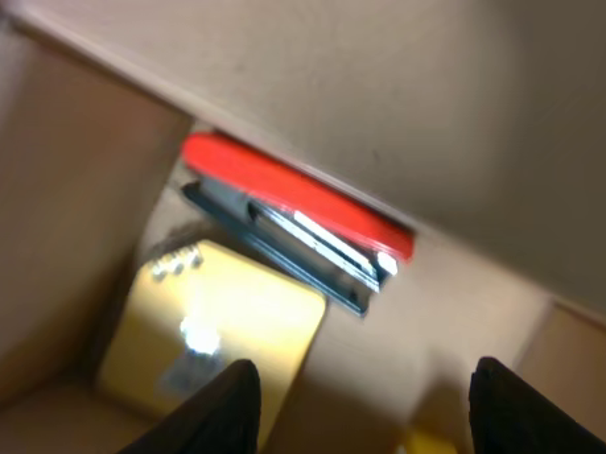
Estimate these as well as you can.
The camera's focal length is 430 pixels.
end effector to the yellow square box seen at (206, 335) axial	7.7 centimeters
the yellow square box seen at (206, 335) left or right of hand	Left
